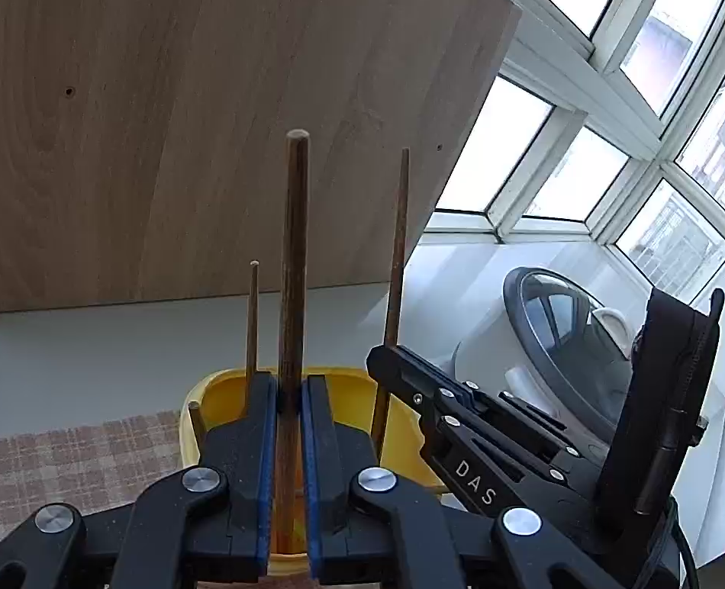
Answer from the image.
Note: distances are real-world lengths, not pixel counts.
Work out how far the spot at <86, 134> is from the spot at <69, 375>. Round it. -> about 20 centimetres
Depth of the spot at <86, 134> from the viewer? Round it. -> about 29 centimetres
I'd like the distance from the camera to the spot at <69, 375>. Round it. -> about 33 centimetres
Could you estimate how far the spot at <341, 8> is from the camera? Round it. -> about 35 centimetres
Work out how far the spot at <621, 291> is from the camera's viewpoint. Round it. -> about 127 centimetres
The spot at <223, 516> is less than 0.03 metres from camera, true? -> no
